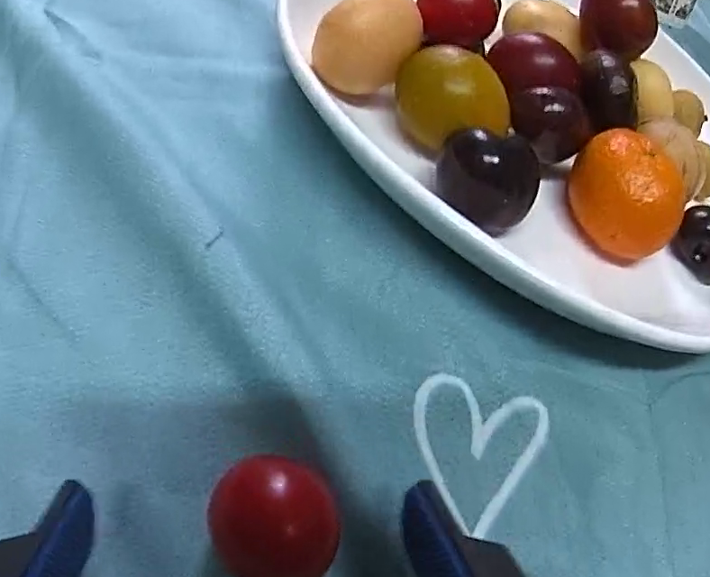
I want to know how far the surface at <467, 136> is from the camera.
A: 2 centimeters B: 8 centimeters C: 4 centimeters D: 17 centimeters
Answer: D
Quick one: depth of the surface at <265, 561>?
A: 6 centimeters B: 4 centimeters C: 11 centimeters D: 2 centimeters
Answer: C
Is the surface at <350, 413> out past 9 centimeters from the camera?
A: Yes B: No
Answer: A
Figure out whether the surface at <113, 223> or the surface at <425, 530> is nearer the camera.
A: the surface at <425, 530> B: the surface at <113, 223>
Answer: A
